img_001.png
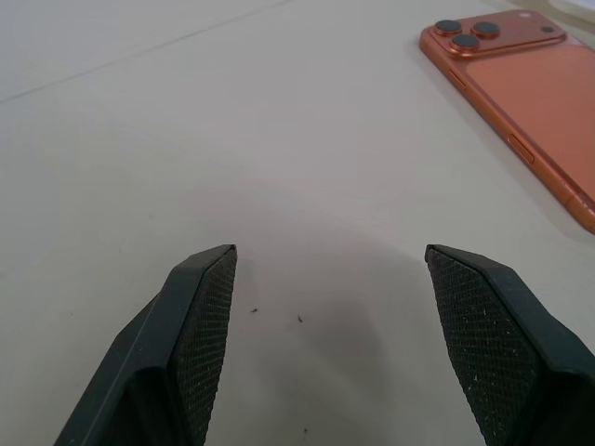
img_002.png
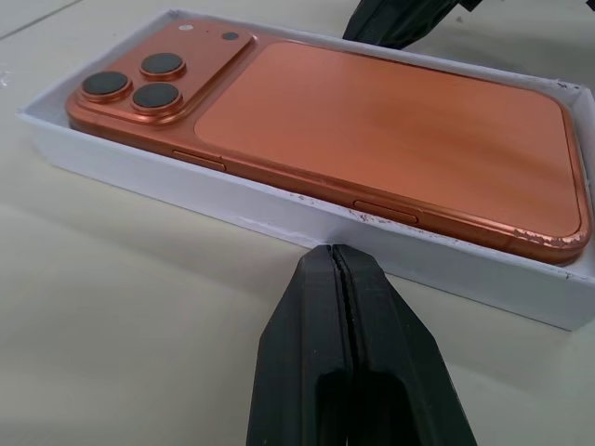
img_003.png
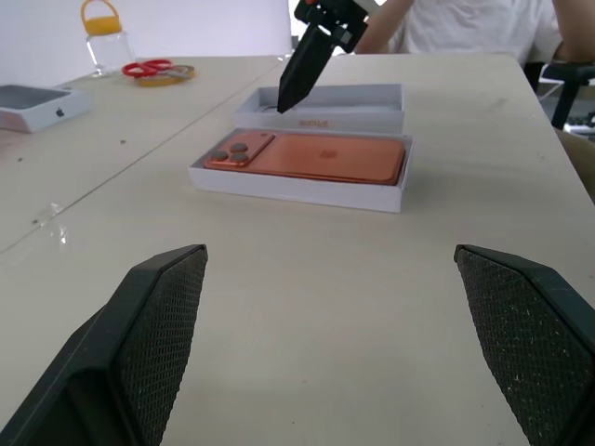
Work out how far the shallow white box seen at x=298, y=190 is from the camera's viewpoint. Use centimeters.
~27.6 cm.
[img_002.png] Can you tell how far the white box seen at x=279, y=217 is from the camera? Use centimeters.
~10.1 cm.
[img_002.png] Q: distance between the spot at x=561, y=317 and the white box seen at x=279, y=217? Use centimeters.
~7.6 cm.
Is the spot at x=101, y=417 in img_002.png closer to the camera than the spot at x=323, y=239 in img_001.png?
Yes.
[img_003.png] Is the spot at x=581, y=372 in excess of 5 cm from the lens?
Yes.
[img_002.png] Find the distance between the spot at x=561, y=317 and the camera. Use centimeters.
~9.2 cm.
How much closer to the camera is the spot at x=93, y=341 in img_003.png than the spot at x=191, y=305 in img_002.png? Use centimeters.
3.3 cm.
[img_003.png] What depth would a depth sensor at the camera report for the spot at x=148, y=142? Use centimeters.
~40.4 cm.
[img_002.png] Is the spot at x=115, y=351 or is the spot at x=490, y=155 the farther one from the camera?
The spot at x=490, y=155.
